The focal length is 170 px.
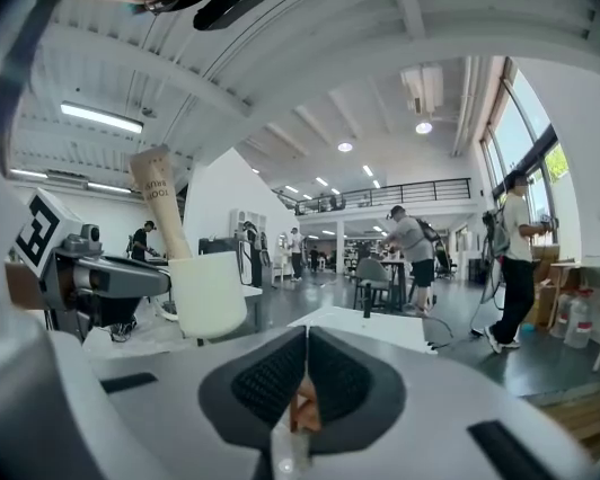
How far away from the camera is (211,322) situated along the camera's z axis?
17.4cm

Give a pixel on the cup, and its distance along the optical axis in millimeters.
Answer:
(208,290), 174 millimeters

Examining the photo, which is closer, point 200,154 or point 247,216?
point 200,154

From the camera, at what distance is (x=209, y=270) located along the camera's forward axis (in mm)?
177

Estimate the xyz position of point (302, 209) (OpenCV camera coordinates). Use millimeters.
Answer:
(141, -1615, 8741)

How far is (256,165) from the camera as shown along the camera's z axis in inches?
347.05

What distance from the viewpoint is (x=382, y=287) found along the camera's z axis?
1994 mm

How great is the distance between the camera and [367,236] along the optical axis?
775.4cm

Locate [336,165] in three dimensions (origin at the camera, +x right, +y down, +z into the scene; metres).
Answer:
(1.738, -3.631, 7.686)

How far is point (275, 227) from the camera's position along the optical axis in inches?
207.79

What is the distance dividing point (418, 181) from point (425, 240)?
17.258ft

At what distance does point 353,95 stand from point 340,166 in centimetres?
330.1

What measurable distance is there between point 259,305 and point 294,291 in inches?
88.50

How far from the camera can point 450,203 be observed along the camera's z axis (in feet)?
15.44

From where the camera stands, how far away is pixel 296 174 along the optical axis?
351.12 inches

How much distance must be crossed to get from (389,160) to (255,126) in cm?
649.4

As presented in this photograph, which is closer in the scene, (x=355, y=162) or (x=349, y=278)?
(x=349, y=278)

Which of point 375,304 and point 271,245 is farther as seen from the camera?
point 271,245
